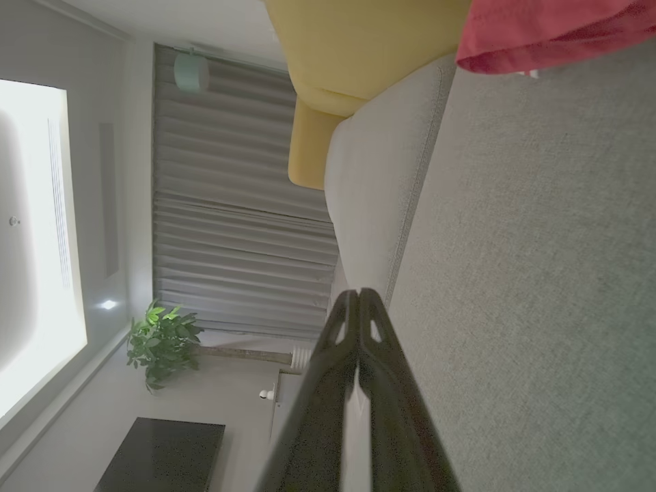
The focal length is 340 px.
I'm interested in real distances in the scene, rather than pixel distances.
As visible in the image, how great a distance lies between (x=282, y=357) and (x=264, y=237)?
4.349 feet

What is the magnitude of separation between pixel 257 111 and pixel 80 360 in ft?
9.625

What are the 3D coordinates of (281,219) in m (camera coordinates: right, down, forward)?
(-0.509, -0.284, 3.794)

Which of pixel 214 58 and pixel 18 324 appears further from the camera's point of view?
pixel 214 58

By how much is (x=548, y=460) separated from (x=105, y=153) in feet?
12.806

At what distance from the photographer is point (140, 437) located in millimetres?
2584

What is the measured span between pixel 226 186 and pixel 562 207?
374.7cm

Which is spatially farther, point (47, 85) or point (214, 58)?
point (214, 58)

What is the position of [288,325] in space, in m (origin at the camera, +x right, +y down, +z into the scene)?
(-0.498, 1.000, 4.202)

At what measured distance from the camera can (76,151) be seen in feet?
9.399

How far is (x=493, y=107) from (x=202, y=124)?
3669 millimetres

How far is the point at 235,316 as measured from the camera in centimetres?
412.6

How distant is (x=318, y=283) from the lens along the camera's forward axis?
4.043 m

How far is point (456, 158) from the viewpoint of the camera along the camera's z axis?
0.293 meters

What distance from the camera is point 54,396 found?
2.861 metres

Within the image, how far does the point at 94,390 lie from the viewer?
3053 mm

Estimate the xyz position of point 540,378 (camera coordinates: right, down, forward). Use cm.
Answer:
(10.3, 6.4, 15.0)

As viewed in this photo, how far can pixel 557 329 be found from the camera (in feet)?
0.479

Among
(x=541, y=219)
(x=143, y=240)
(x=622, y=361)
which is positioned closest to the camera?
(x=622, y=361)

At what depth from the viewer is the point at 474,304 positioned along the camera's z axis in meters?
0.214

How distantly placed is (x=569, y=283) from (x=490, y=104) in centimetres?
16.4

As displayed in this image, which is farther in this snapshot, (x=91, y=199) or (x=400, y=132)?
(x=91, y=199)

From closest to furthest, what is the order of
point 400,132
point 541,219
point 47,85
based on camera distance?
point 541,219
point 400,132
point 47,85
